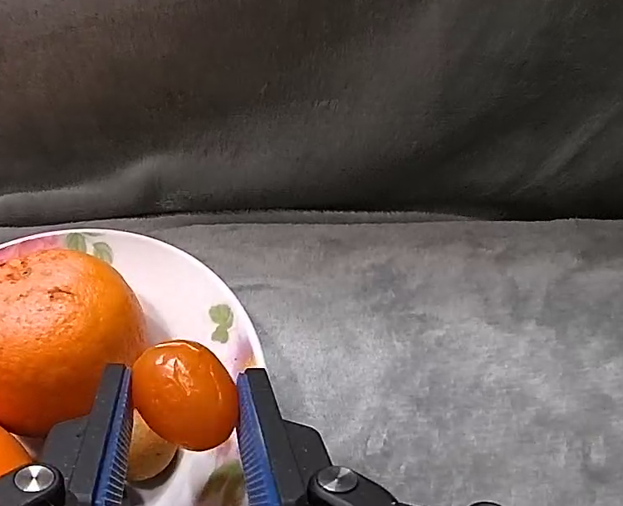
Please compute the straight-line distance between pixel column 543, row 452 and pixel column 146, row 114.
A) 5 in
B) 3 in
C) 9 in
C) 9 in
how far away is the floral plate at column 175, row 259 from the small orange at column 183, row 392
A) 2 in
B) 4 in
B) 4 in
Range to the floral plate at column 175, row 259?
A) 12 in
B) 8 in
B) 8 in
